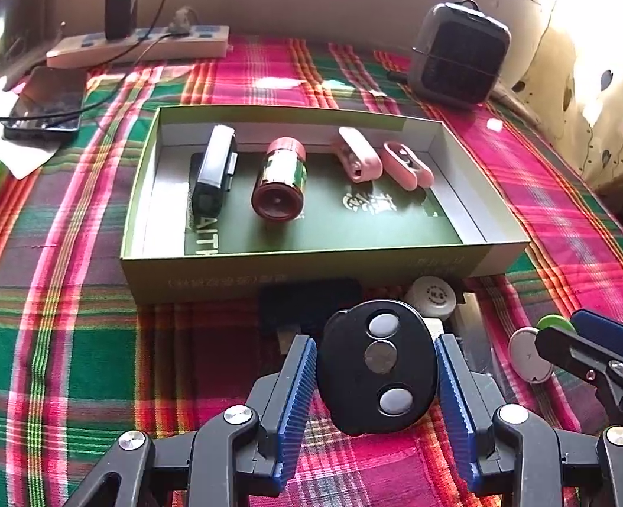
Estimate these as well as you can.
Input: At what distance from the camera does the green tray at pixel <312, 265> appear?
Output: Maybe 0.176 meters.
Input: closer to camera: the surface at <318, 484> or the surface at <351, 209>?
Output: The surface at <318, 484>, I think.
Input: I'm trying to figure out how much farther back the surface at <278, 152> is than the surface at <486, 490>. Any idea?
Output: Looks like 0.168 meters.
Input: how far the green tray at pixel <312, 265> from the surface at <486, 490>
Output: Around 0.130 meters.
